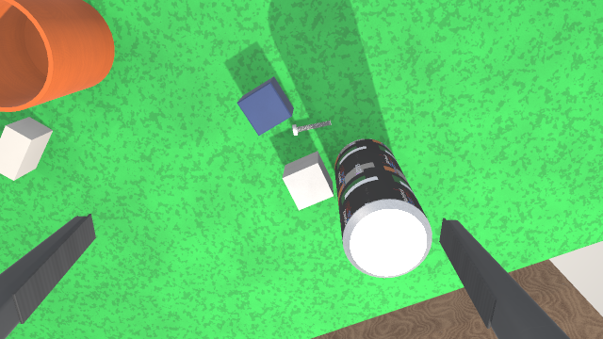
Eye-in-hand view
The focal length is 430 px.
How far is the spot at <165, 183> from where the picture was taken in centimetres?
In this image, the depth of the spot at <165, 183> is roughly 39.1 centimetres.
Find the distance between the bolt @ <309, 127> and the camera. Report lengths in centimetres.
The camera is separated from the bolt @ <309, 127> by 36.2 centimetres.
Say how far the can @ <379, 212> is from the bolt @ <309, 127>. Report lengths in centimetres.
A straight line from the can @ <379, 212> to the bolt @ <309, 127> would be 13.6 centimetres long.
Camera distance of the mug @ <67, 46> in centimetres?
In this image, the depth of the mug @ <67, 46> is roughly 28.5 centimetres.
